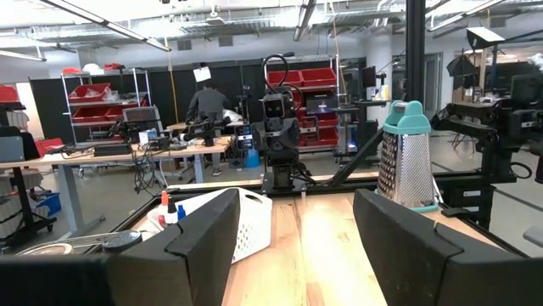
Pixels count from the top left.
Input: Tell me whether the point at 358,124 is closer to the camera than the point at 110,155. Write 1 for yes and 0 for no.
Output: 0
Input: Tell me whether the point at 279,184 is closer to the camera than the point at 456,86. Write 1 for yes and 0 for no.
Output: 1
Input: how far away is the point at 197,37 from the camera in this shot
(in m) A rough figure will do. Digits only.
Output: 4.9
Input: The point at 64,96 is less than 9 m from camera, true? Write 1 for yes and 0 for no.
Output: 1
